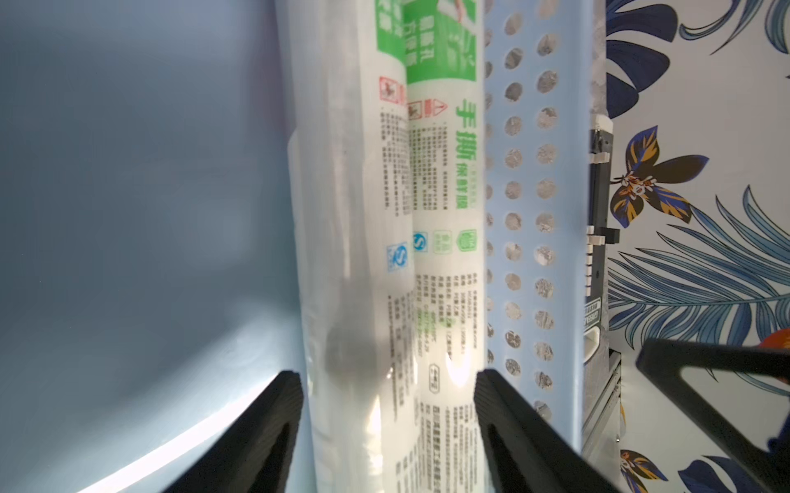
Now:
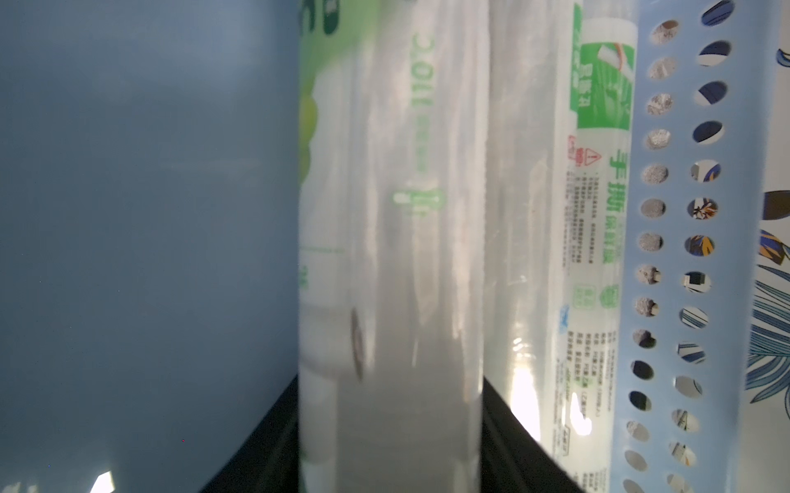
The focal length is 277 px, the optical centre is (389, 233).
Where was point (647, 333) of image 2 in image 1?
[514, 275]
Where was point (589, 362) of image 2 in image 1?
[451, 303]
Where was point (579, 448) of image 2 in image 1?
[450, 385]
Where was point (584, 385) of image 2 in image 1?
[448, 325]
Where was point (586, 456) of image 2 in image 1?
[456, 392]
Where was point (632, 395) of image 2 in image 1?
[505, 335]
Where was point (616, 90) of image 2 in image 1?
[458, 42]
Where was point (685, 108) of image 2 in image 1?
[531, 60]
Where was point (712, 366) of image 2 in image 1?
[560, 297]
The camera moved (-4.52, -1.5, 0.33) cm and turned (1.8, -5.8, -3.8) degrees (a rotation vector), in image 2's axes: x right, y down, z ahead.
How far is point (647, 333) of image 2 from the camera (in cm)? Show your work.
Same point in image 1: (514, 275)
Lens distortion: small
Without the rotation = (514, 275) rotated by (-1.8, 5.8, 3.8) degrees = (547, 296)
Disparity in x = 547 − 647 = -100 px
Pixels from centre = 547 − 389 = 158 px
Depth = (focal length × move right − pixels from centre × move ahead) ÷ disparity = (277 × (-4.52) − 158 × 0.33) ÷ (-100) = (-1252.04 − 52.14) ÷ (-100) = -1304.18 ÷ (-100) = 13.0 cm
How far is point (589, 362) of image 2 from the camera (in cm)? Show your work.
Same point in image 1: (451, 303)
Lens distortion: small
Without the rotation = (451, 303) rotated by (-1.8, 5.8, 3.8) degrees = (477, 319)
Disparity in x = 477 − 589 = -112 px
Pixels from centre = 477 − 389 = 88 px
Depth = (focal length × move right − pixels from centre × move ahead) ÷ disparity = (277 × (-4.52) − 88 × 0.33) ÷ (-112) = (-1252.04 − 29.04) ÷ (-112) = -1281.08 ÷ (-112) = 11.4 cm
